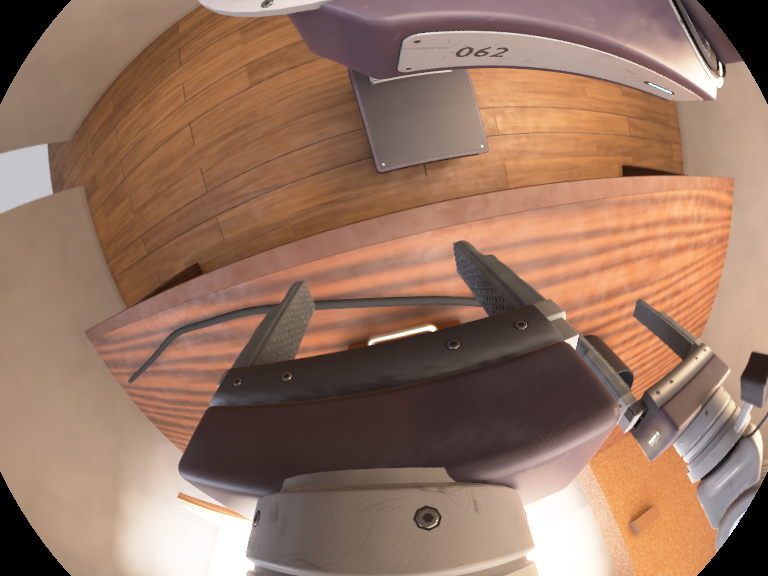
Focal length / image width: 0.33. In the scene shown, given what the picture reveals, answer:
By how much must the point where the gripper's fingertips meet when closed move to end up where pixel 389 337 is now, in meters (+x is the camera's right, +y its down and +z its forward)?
(0.011, 0.084, 0.199)

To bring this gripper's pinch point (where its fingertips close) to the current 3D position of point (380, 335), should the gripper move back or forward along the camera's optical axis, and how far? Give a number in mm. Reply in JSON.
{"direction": "forward", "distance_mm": 201}

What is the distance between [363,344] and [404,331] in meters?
0.097

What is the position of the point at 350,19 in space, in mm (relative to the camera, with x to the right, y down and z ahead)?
(-14, -115, 66)

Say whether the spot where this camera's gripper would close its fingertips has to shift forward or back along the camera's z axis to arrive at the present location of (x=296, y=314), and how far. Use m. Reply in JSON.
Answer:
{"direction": "back", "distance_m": 0.028}

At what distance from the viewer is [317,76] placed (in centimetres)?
79.0

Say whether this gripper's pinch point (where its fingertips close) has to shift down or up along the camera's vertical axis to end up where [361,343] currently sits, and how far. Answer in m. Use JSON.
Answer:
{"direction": "down", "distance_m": 0.108}

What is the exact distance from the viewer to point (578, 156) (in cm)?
91.8

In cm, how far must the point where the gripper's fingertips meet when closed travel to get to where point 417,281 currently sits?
23.2

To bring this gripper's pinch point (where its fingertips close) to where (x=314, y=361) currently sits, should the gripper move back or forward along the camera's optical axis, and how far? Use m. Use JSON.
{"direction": "back", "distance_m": 0.110}

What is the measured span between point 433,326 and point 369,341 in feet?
0.330

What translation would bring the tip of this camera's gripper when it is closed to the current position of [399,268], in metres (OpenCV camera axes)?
(0.027, -0.022, 0.215)

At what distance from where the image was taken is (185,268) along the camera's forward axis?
111.6cm

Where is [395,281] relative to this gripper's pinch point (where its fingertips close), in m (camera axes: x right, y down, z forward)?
(0.021, -0.002, 0.225)

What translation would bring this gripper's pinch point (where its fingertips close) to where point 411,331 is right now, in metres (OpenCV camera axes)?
(0.044, 0.074, 0.195)

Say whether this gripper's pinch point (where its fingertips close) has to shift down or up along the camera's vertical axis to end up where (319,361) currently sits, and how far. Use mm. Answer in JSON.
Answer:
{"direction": "down", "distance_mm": 32}

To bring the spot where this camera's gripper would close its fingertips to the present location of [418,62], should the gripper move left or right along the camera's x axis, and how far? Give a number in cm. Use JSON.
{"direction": "right", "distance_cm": 2.3}

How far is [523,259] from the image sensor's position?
0.397 m

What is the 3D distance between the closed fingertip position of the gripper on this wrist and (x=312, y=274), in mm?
245
